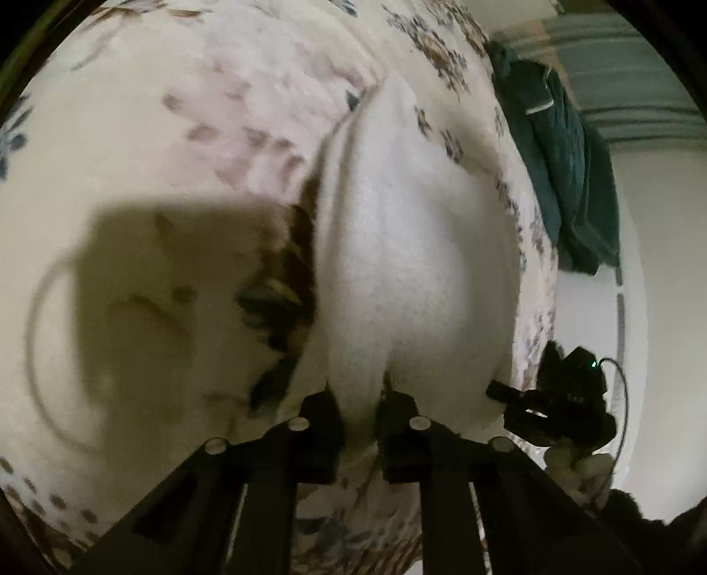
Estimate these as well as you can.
extra camera distance the point at [532, 119] compared to the point at [253, 305]: 346 mm.
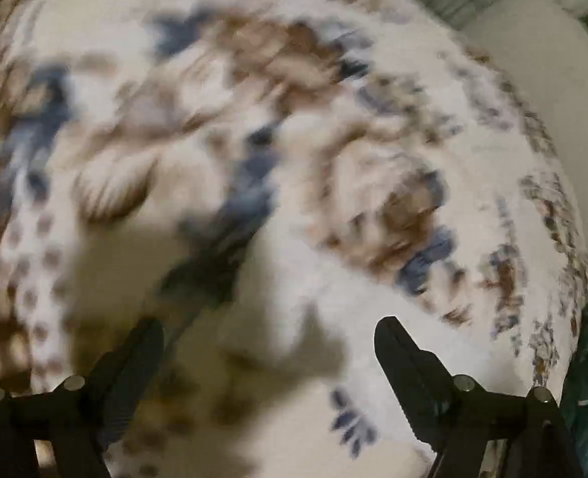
extra camera distance the point at [347, 51] compared to the point at [261, 286]: 110 mm.
